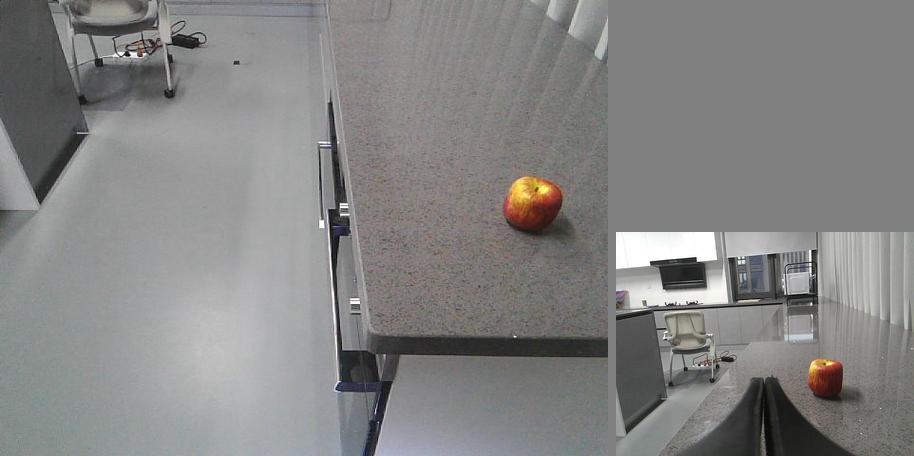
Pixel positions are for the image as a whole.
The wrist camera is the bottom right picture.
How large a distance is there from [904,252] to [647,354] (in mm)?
2122

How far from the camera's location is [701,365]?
343.7 centimetres

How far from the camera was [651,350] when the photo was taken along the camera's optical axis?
7.296 feet

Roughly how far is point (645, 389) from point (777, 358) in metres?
1.85

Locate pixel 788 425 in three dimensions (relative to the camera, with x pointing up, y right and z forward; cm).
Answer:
(-3.1, 0.9, 8.0)

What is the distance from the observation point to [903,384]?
467mm

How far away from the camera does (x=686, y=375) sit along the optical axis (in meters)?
3.08

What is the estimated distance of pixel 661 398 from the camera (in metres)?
2.38

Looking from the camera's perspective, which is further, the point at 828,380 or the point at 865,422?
the point at 828,380

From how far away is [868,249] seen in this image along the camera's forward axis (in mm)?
1461

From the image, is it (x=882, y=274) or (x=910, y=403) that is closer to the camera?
(x=910, y=403)

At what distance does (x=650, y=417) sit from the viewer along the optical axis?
208.6 cm

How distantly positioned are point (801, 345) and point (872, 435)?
53.1cm

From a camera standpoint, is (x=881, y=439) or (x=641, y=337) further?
(x=641, y=337)

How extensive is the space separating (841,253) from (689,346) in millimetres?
1936

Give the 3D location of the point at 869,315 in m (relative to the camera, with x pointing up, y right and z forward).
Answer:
(0.137, 0.678, 1.479)

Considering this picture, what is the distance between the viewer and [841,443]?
307 millimetres
